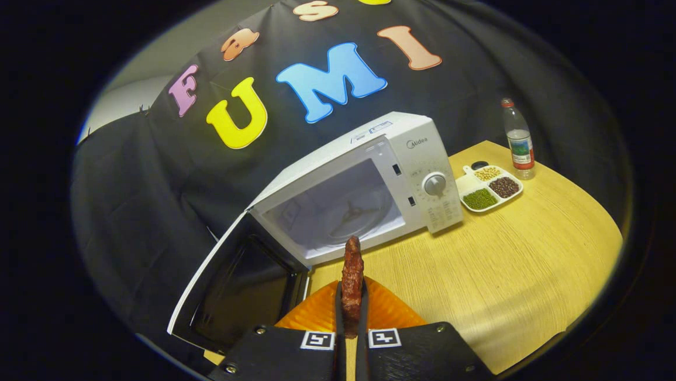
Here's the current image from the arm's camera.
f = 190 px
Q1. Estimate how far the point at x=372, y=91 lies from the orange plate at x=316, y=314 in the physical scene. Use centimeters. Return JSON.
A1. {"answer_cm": 72.8}

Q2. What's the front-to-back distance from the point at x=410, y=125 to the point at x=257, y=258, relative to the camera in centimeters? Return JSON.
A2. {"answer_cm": 7.7}

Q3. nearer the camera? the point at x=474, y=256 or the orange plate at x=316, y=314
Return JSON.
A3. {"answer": "orange plate at x=316, y=314"}

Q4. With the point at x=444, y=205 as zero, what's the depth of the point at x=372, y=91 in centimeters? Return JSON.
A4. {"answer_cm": 30.7}

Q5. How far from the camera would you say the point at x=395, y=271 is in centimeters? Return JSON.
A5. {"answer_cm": 30.8}

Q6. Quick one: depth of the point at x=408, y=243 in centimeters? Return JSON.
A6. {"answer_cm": 35.1}

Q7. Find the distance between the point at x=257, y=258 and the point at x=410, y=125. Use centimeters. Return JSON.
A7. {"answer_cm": 36.4}

